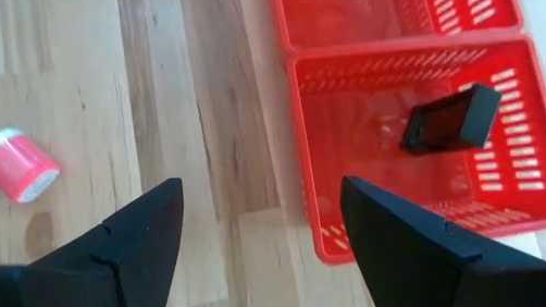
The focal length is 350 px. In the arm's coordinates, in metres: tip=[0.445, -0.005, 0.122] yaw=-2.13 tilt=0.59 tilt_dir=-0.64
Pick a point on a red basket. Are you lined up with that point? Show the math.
Red basket: at (497, 188)
Where the gripper would land: (240, 201)
Offset right in the image ≈ 0.172 m
Offset up in the image ≈ 0.008 m
Image right, in the arm's axes = (cos(yaw), sin(yaw)) = (cos(-2.13), sin(-2.13)) = (-0.531, -0.848)
Image up, in the arm's axes = (-sin(yaw), cos(yaw)) = (0.848, -0.531)
Move = offset right × image right + offset up × image up = 0.172 × (-0.531, -0.848) + 0.008 × (0.848, -0.531) = (-0.085, -0.150) m
Target = tip + move = (0.445, -0.005) + (-0.085, -0.150) = (0.360, -0.155) m
Distance to move = √((-0.085)² + (-0.150)²) = 0.172 m
Lined up (within 0.02 m)? 0.172 ≥ 0.02, so no
